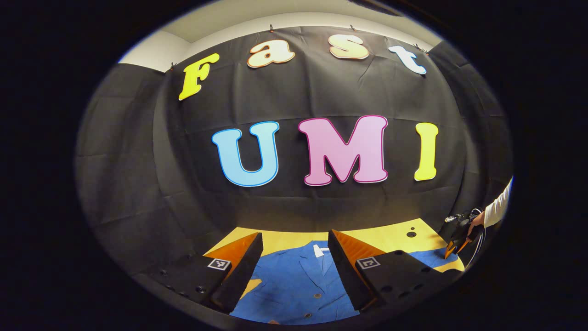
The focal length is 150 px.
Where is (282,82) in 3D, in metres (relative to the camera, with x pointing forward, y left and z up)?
(0.476, 0.046, 0.379)

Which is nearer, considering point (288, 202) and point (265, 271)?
point (265, 271)

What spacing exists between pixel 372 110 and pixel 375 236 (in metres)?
0.65

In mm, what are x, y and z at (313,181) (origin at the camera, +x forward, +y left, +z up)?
(591, -75, -57)

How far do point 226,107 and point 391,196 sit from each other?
0.87 m

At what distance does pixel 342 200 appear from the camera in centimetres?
59.9

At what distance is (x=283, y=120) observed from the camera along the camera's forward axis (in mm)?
526

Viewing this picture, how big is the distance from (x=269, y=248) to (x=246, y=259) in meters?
0.62

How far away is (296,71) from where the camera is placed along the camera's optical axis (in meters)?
0.45

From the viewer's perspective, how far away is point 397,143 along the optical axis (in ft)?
1.56

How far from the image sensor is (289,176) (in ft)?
1.98

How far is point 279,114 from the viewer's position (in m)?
0.52

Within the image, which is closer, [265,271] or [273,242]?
[265,271]

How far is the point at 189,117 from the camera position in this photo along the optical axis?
60.0 cm

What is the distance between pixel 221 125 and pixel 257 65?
34.7 centimetres

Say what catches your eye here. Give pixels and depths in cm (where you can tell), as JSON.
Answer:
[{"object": "white sleeve", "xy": [498, 209]}, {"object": "blue button-front garment", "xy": [294, 280], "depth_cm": 37.5}]

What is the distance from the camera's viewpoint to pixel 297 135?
1.767 ft
